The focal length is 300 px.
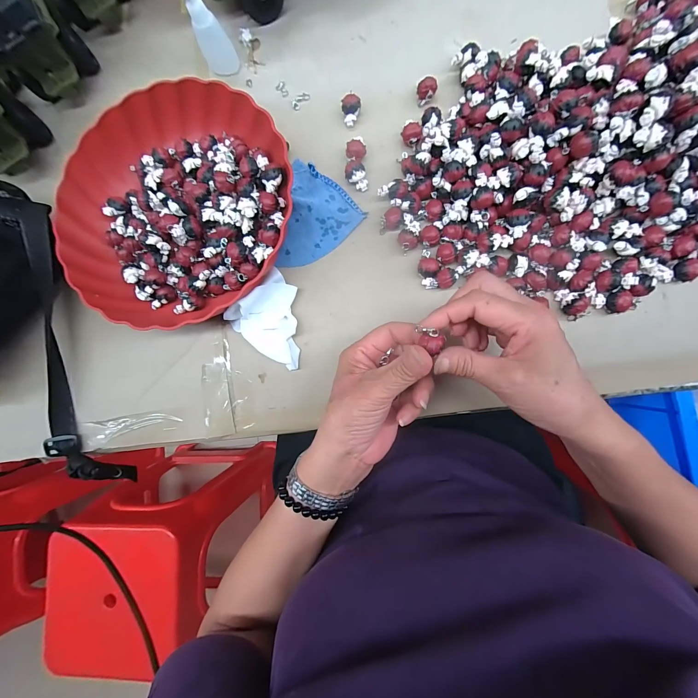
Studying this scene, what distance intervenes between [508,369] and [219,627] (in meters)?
0.33

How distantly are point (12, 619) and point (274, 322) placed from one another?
3.025 feet

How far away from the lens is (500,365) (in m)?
0.20

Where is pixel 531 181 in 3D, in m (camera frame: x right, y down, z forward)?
(0.163, -0.150, 0.271)

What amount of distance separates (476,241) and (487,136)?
3.74 inches

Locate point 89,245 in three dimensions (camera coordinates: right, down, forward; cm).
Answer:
(-28.3, -11.3, 33.0)

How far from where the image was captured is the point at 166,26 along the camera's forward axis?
0.38 metres

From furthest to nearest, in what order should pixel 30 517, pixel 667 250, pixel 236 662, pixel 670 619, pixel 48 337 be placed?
pixel 30 517 → pixel 48 337 → pixel 667 250 → pixel 236 662 → pixel 670 619

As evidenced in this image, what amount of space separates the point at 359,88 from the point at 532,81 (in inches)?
6.74

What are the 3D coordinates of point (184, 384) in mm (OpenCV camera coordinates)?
(-174, 37, 320)

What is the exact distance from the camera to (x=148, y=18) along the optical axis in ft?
1.27

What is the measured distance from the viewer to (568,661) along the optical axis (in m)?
0.14

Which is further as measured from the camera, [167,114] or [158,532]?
[158,532]

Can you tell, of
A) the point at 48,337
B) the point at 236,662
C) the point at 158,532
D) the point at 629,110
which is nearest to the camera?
the point at 236,662

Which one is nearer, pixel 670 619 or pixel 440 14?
pixel 670 619

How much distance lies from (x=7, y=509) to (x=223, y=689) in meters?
0.84

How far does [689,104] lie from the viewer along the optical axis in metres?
0.24

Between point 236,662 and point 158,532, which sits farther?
point 158,532

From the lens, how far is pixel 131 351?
327 millimetres

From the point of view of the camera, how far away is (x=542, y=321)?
7.53 inches

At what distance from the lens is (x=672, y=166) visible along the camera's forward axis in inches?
10.15

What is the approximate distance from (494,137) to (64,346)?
486 millimetres

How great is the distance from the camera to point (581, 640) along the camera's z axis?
149mm
